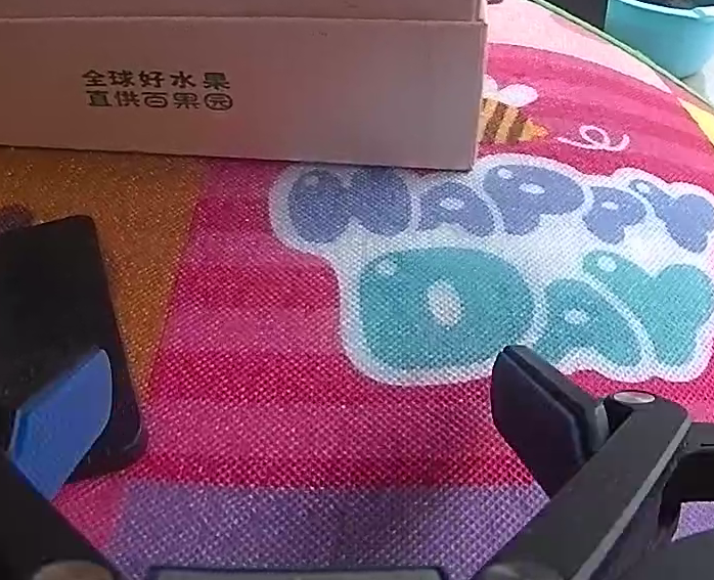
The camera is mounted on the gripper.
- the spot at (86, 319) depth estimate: 18.6cm.
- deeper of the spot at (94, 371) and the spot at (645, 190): The spot at (645, 190).
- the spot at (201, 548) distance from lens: 14.8cm.
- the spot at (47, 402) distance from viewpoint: 10.6cm.
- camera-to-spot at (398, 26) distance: 20.2cm.
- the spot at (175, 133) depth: 23.5cm.
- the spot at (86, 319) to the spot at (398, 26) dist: 11.5cm.
